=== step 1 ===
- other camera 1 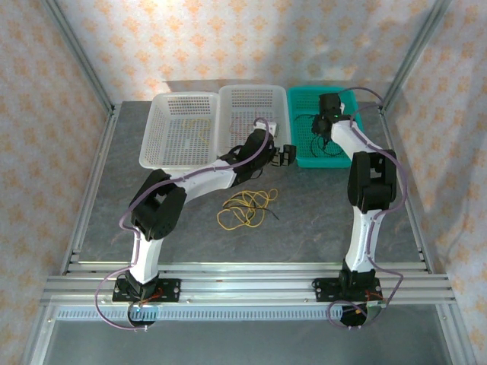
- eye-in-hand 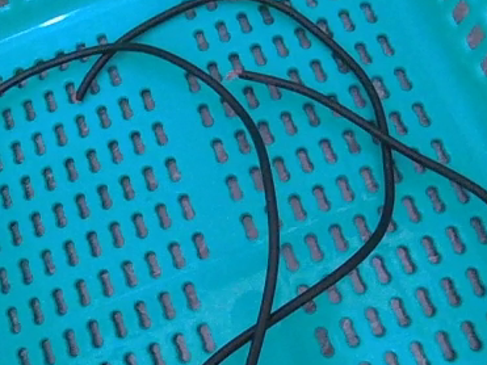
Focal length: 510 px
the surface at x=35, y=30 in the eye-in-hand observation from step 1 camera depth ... 0.21 m
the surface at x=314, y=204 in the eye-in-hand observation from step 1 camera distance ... 0.18 m
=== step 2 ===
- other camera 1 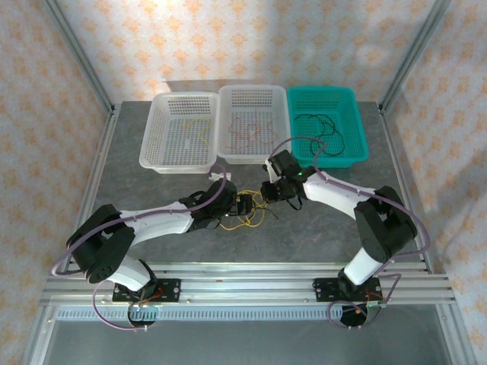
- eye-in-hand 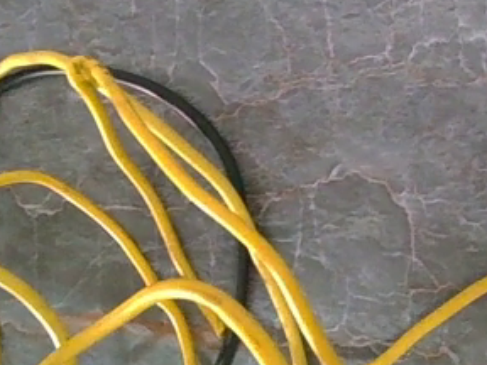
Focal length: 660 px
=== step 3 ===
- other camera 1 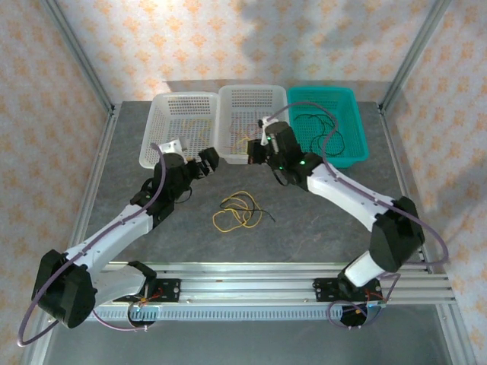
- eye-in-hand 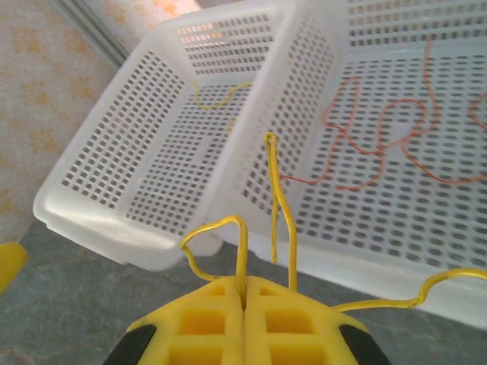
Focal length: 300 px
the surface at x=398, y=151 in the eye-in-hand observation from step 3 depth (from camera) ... 0.32 m
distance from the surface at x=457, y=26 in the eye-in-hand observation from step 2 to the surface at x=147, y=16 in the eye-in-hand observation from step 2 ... 0.07 m
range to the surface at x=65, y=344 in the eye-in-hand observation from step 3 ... 0.38 m
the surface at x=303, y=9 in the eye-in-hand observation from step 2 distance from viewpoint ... 0.14 m
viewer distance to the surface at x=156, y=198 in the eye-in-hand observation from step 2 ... 0.16 m
